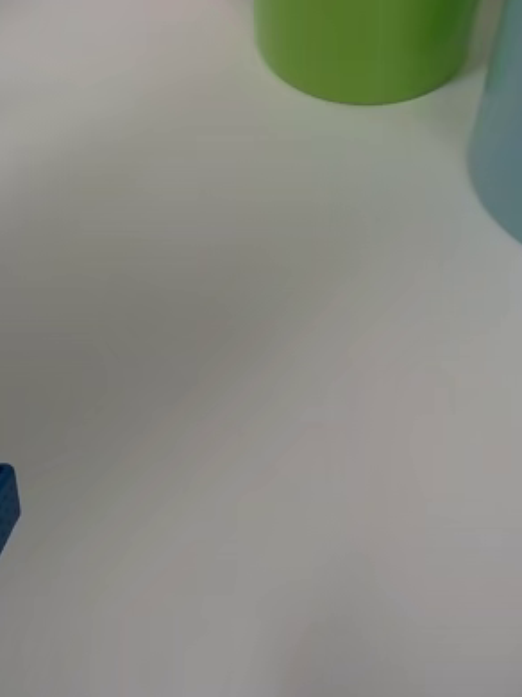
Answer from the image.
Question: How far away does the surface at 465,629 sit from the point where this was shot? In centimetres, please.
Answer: about 29.6 cm

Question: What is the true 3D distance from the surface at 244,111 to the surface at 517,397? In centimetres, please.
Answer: about 24.6 cm

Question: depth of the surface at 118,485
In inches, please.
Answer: about 13.1 in

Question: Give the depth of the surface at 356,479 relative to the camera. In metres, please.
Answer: about 0.327 m

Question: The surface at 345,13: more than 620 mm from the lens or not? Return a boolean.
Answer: false

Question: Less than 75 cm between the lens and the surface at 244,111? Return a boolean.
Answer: true

